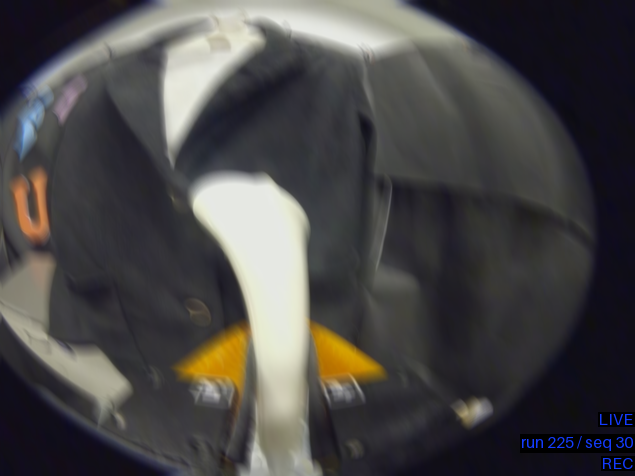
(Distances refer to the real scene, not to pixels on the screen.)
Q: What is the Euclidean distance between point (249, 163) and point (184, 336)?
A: 21.7 cm
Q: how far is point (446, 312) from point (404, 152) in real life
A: 66.8 cm
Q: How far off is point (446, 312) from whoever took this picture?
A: 63.2 cm
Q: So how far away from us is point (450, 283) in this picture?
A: 62.2 cm
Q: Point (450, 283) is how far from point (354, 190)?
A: 63.4 cm
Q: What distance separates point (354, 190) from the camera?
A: 22.7 cm
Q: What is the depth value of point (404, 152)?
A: 65.2 cm
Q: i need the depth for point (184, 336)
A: 17.0 cm
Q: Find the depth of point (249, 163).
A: 17.8 cm
